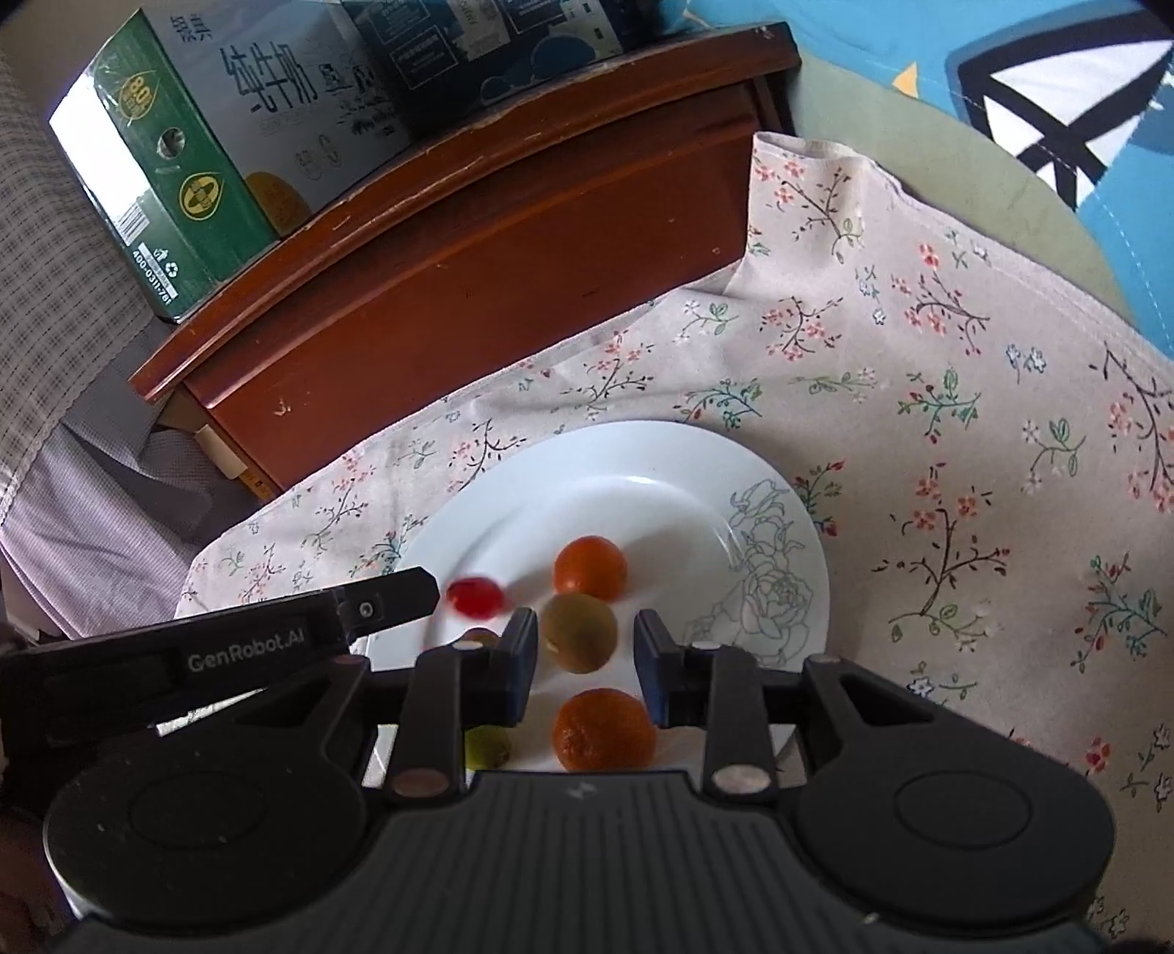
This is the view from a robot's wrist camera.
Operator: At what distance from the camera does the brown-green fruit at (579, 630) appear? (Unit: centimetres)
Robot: Relative to the camera, the brown-green fruit at (579, 630) sits at a depth of 18.5 centimetres.
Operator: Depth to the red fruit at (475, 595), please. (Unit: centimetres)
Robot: Relative to the camera, the red fruit at (475, 595) sits at a depth of 23.9 centimetres.
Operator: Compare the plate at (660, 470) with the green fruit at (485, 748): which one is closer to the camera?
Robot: Between the plate at (660, 470) and the green fruit at (485, 748), the one more in the foreground is the green fruit.
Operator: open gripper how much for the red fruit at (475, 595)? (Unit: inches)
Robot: The red fruit at (475, 595) measures 0.9 inches across.
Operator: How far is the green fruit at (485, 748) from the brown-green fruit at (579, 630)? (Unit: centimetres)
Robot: In the real scene, the green fruit at (485, 748) and the brown-green fruit at (579, 630) are separated by 5.6 centimetres, point to point.
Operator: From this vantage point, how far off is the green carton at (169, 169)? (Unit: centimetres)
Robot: From the viewpoint of this photo, the green carton at (169, 169) is 20.8 centimetres away.
